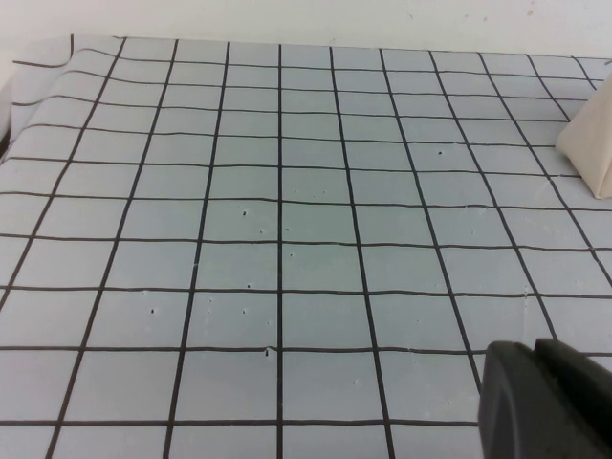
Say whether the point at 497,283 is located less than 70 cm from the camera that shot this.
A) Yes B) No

A

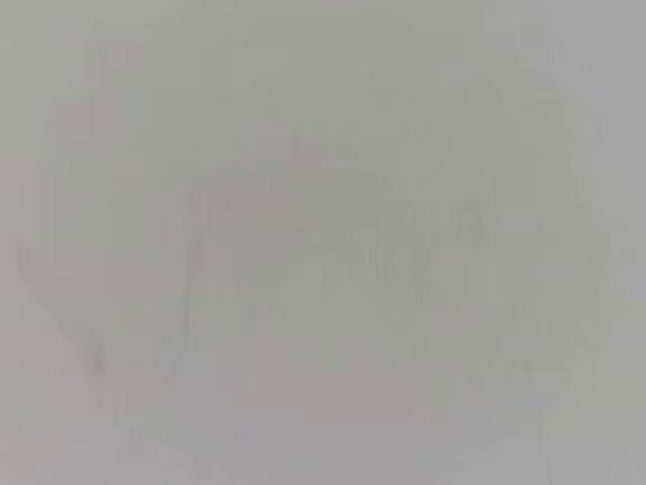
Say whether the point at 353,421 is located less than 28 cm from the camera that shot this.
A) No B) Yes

A

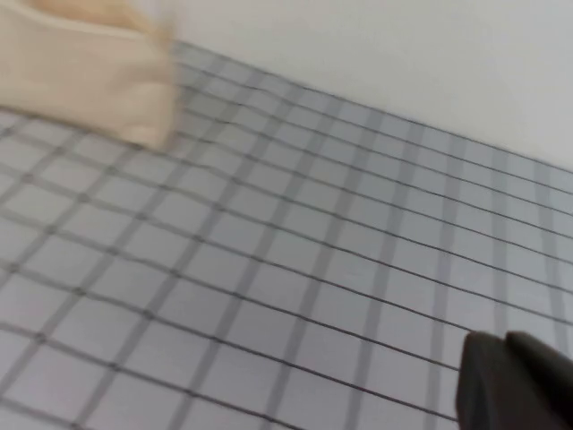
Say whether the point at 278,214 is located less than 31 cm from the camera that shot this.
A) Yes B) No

B

